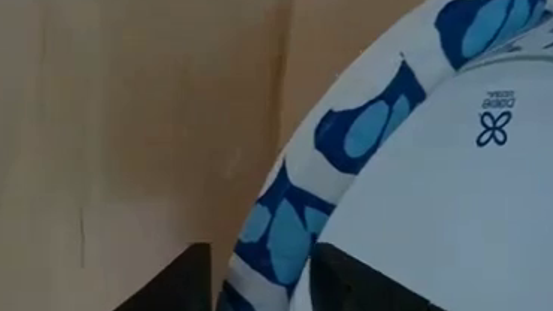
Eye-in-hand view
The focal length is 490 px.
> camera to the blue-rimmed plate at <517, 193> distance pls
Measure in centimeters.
~16.3 centimeters
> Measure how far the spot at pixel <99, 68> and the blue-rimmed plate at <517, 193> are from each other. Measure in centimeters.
~13.4 centimeters
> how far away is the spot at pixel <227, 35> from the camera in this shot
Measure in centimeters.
~12.9 centimeters
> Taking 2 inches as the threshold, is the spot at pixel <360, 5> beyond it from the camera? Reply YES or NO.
YES
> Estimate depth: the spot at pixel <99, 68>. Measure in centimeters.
~12.0 centimeters
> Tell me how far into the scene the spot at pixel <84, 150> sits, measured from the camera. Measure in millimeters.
~125 millimeters
